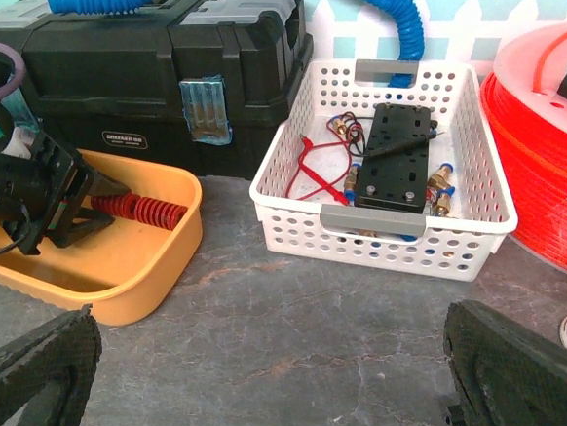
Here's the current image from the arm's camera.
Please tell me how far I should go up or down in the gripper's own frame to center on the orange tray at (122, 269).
down 166 millimetres
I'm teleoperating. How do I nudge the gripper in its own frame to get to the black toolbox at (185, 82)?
left 78 millimetres, up 4 millimetres, forward 312 millimetres
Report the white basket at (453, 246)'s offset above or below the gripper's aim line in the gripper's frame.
down 99 millimetres
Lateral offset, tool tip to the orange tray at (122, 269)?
left 142 millimetres
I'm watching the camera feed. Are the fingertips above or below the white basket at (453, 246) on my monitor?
below
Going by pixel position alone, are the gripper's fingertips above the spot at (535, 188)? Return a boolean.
false
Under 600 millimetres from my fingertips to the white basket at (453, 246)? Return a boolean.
true
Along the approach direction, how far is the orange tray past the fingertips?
approximately 233 millimetres
